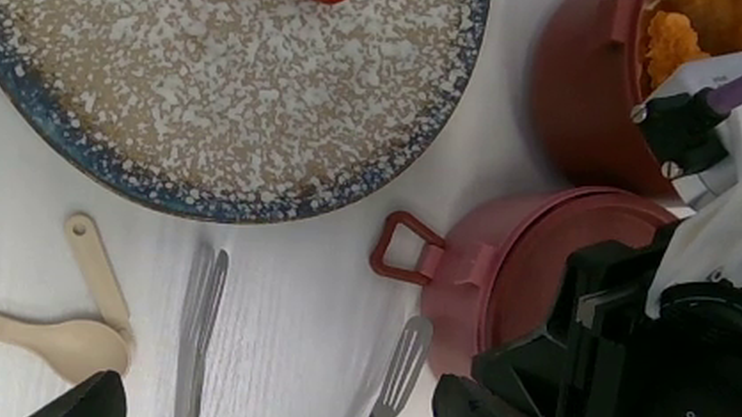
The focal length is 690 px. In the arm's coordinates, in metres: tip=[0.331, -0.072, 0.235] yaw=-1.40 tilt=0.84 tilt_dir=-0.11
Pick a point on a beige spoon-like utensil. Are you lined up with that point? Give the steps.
Beige spoon-like utensil: pixel (80, 348)
Where the gripper would land, going straight down: (161, 311)
Error right in the image ≈ -0.042 m
Error up in the image ≈ -0.017 m
Image right, in the arm's axes = (cos(yaw), sin(yaw)) = (cos(-1.40), sin(-1.40)) = (0.170, -0.985)
Image up, in the arm's axes = (-sin(yaw), cos(yaw)) = (0.985, 0.170)
Move = error right × image right + error up × image up = -0.042 × (0.170, -0.985) + (-0.017) × (0.985, 0.170) = (-0.024, 0.038) m
New position = tip + move = (0.331, -0.072) + (-0.024, 0.038) = (0.307, -0.034) m
Distance to move = √((-0.024)² + 0.038²) = 0.045 m
Lined up (within 0.02 m)? 0.045 ≥ 0.02, so no
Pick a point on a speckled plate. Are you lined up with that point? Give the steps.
Speckled plate: pixel (226, 100)
Where the gripper would land, going straight down: (161, 311)
Error right in the image ≈ 0.032 m
Error up in the image ≈ 0.109 m
Image right, in the arm's axes = (cos(yaw), sin(yaw)) = (cos(-1.40), sin(-1.40)) = (0.170, -0.985)
Image up, in the arm's axes = (-sin(yaw), cos(yaw)) = (0.985, 0.170)
Move = error right × image right + error up × image up = 0.032 × (0.170, -0.985) + 0.109 × (0.985, 0.170) = (0.113, -0.013) m
New position = tip + move = (0.331, -0.072) + (0.113, -0.013) = (0.444, -0.085) m
Distance to move = √(0.113² + (-0.013)²) = 0.114 m
Lined up (within 0.02 m)? 0.114 ≥ 0.02, so no
